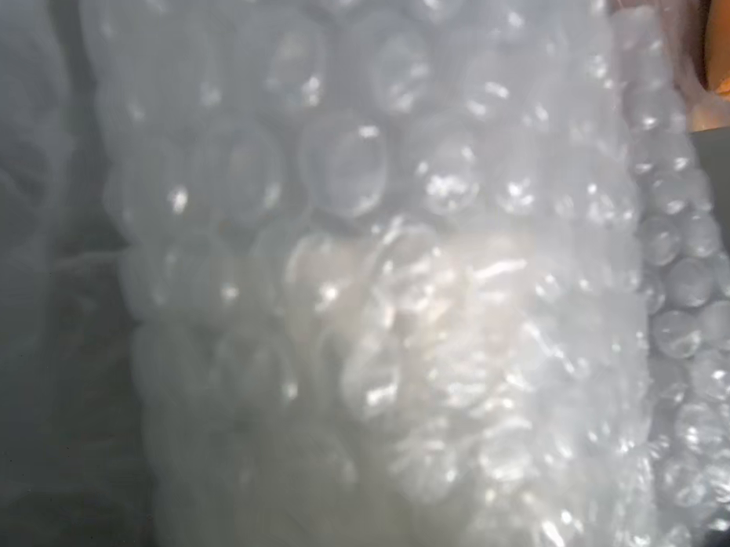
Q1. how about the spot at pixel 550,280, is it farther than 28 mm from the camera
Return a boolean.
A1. True

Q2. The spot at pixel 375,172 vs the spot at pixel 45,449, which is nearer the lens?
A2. The spot at pixel 375,172 is closer.

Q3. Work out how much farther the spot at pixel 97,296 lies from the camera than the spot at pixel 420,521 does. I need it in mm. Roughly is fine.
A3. Roughly 24 mm.

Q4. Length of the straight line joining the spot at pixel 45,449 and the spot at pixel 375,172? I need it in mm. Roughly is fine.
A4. Somewhere around 62 mm.

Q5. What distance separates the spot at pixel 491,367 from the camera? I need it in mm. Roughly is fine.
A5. Looks like 62 mm.

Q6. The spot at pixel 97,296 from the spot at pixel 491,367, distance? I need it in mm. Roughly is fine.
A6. 62 mm

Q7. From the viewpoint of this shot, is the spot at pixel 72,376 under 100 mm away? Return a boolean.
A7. True

